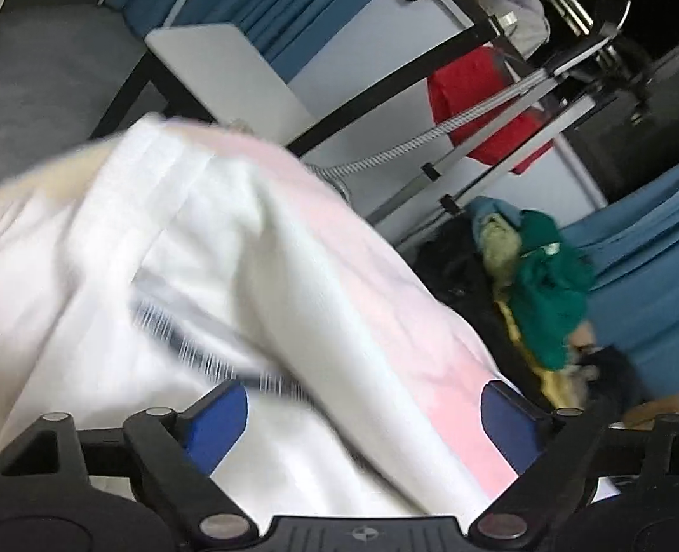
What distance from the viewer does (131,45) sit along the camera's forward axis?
1484mm

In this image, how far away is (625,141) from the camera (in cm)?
147.1

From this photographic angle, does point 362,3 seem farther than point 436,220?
Yes

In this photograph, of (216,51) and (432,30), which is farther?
(432,30)

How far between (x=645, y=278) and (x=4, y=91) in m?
2.161

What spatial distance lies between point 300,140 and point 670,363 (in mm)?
1744

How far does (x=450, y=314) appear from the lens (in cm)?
49.1

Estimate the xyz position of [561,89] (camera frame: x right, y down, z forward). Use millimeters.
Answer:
(533, -454, 998)

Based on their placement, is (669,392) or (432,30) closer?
(432,30)

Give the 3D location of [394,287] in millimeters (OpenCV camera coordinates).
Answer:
(50, 11, 435)

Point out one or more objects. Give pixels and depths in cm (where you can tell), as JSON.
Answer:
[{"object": "white table", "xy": [227, 72], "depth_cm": 99.7}, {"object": "white garment", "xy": [208, 263]}]

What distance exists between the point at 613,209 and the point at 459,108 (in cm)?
74.1

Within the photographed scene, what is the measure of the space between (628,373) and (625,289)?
0.350m

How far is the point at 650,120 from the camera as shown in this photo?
4.606 ft

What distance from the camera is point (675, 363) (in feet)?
5.273

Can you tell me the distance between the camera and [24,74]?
105.1 centimetres

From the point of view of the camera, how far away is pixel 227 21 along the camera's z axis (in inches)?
57.84

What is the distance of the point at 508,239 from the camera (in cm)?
134.8
